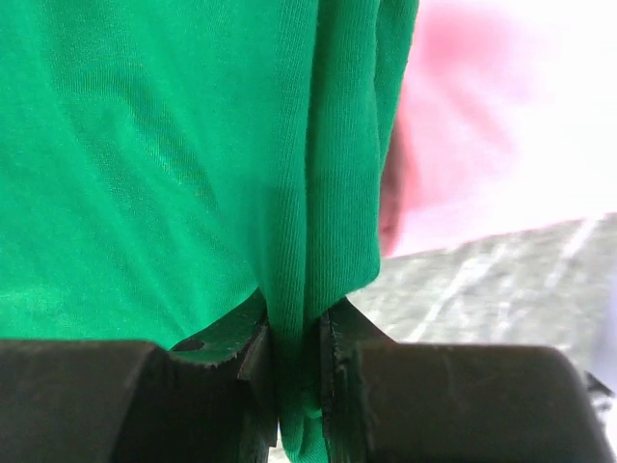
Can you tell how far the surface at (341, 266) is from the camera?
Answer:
106 mm
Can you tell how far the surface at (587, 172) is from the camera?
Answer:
243 mm
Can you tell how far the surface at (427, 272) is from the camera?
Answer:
261 mm
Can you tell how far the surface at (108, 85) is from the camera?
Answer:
159 mm
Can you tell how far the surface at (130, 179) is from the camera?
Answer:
171 mm
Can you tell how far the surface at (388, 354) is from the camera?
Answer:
33 mm
